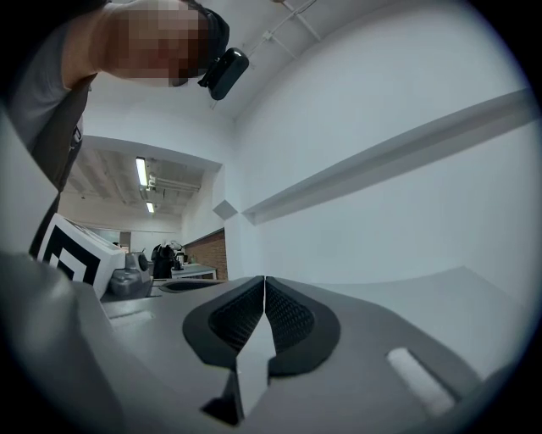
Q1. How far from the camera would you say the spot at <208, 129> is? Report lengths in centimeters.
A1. 146.9 centimeters

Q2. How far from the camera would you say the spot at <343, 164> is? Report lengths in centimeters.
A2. 69.1 centimeters

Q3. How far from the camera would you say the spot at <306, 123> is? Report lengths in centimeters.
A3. 84.4 centimeters

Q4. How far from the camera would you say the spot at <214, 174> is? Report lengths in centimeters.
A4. 168.3 centimeters

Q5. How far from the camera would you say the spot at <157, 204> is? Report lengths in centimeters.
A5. 408.5 centimeters

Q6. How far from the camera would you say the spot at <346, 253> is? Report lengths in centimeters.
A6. 73.3 centimeters

